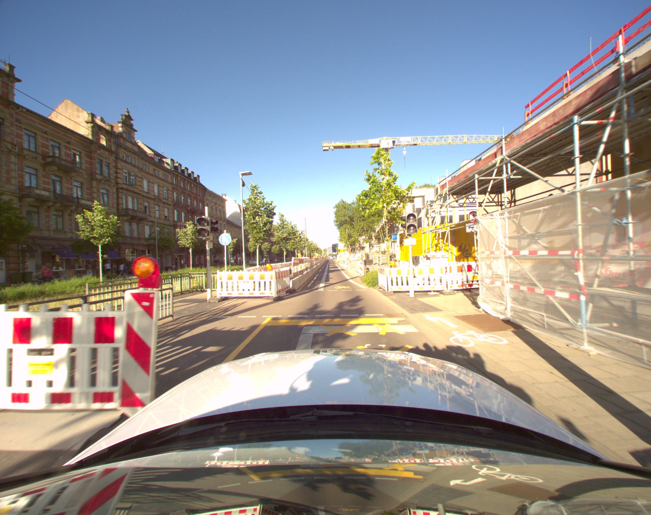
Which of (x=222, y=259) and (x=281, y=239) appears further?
(x=222, y=259)

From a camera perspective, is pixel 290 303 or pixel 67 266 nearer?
pixel 290 303

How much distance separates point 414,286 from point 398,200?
6.93 metres

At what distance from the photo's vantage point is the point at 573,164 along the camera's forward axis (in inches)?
146

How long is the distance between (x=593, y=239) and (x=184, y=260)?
56733mm

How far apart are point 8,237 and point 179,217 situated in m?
31.5

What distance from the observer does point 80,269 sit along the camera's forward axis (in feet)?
97.6

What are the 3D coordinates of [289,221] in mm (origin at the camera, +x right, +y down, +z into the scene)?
(-4328, -3682, 26344)

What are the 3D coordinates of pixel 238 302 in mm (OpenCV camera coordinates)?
(-3295, 1663, 8806)

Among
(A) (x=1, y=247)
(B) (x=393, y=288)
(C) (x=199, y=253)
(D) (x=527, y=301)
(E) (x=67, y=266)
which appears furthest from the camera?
(C) (x=199, y=253)

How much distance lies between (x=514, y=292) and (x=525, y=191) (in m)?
10.5

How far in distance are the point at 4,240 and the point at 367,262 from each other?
2833cm

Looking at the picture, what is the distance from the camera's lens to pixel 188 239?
1012 inches

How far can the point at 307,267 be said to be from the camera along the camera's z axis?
1978cm

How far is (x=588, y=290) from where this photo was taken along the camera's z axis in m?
3.53

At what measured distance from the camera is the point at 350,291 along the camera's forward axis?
1122cm

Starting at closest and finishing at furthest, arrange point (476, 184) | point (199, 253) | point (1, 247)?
point (476, 184) < point (1, 247) < point (199, 253)

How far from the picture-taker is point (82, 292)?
13.8 meters

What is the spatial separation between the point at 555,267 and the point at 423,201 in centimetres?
2451

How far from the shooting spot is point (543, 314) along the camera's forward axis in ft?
14.3

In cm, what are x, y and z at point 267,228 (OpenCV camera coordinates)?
(-403, -171, 1569)

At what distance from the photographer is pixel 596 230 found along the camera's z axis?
606 cm

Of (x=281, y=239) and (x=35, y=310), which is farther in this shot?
(x=281, y=239)
